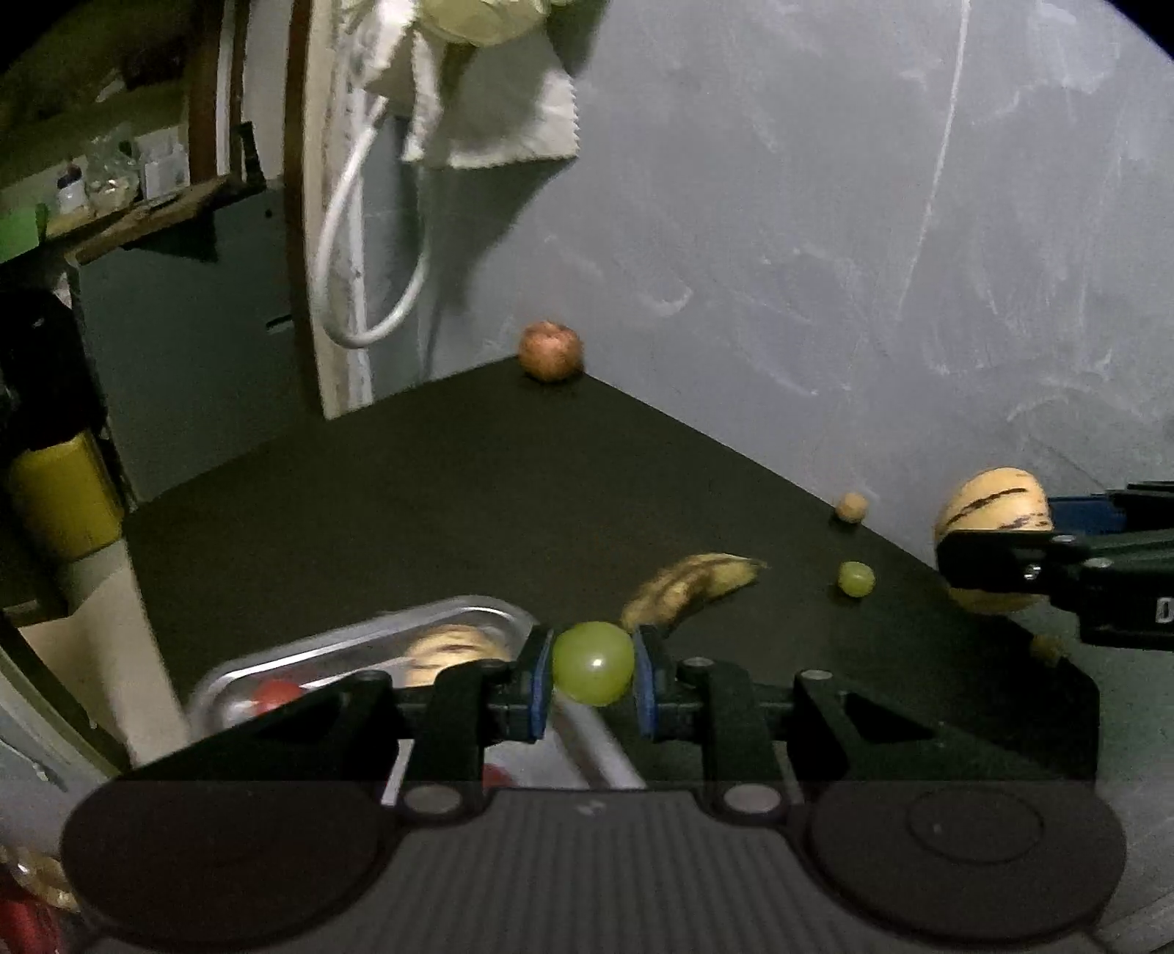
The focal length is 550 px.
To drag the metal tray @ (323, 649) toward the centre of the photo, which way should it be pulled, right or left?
right
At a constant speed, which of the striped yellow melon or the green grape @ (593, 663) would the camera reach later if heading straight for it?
the striped yellow melon
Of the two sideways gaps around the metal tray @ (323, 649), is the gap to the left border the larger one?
no
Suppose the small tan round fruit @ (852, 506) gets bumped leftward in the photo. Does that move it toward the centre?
yes
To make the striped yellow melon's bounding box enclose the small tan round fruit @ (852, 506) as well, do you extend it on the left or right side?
right
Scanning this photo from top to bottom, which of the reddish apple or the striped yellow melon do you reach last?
the striped yellow melon
